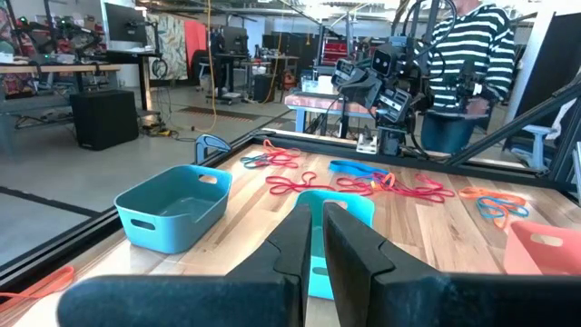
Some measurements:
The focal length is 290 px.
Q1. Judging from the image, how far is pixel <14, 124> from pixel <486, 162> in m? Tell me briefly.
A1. Straight line: 3.98 meters.

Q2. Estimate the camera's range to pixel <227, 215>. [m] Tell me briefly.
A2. Roughly 0.46 meters.

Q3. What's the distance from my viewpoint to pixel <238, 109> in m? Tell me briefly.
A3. I'd say 5.37 meters.

